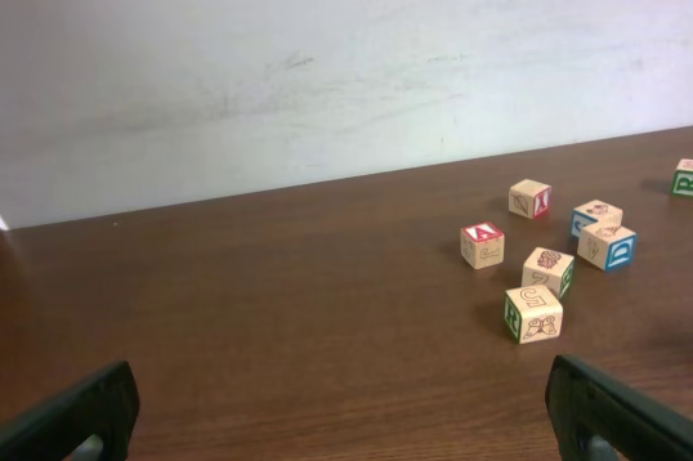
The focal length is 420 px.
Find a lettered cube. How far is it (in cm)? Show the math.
Location: (533, 313)
Opposite edges: (505, 318), (562, 308)
Apparent size = √((562 - 505)² + (318 - 308)²) = 58 px
Physical size ≈ 4.1 cm
Depth = focal length × physical size / apparent size = 420 × 4.1 / 58 = 29.7 cm
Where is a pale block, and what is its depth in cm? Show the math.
Location: (548, 264)
Opposite edges: (524, 263), (570, 279)
Apparent size = √((570 - 524)² + (279 - 263)²) = 49 px
Physical size ≈ 3.8 cm
Depth = focal length × physical size / apparent size = 420 × 3.8 / 49 = 32.6 cm
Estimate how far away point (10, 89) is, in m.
0.57
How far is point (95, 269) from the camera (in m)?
0.51
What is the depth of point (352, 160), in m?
0.63
